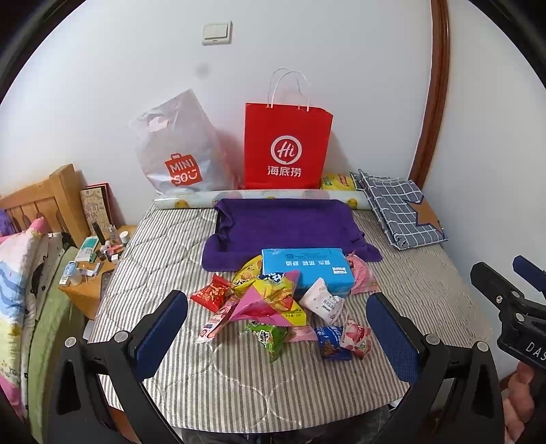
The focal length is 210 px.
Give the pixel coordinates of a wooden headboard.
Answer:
(38, 201)

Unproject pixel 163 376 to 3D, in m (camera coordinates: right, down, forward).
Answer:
(-0.169, 0.214, 0.223)

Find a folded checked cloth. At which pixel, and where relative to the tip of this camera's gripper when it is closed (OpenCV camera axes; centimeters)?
(400, 211), offset (38.3, -10.0, 44.4)

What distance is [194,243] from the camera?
0.46m

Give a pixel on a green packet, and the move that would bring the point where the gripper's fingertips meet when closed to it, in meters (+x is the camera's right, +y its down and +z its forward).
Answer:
(268,338), offset (-0.012, 0.109, 0.128)

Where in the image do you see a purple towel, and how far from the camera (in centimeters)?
[287,226], 52.3 centimeters

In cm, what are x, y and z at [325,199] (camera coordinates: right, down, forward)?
(13.8, -9.3, 58.5)

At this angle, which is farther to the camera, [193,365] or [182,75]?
[182,75]

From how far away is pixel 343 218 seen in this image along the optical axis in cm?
53.9

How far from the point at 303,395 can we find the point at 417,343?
9.94 inches

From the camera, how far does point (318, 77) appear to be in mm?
517

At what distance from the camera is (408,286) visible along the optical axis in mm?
401

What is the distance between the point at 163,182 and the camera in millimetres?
519

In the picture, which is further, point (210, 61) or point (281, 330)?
point (210, 61)

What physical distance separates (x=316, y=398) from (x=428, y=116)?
942 millimetres

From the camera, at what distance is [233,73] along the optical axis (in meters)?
0.49

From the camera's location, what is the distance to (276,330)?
0.852 feet

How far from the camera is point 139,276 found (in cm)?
36.1

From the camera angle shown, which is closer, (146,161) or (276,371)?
(276,371)

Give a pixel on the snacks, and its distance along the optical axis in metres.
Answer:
(267, 301), 0.257 metres

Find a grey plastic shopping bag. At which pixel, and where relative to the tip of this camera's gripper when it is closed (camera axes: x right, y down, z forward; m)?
(177, 151), offset (-0.253, -0.242, 0.330)

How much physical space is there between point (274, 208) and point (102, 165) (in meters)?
0.70

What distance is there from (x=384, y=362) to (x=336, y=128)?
0.68 metres
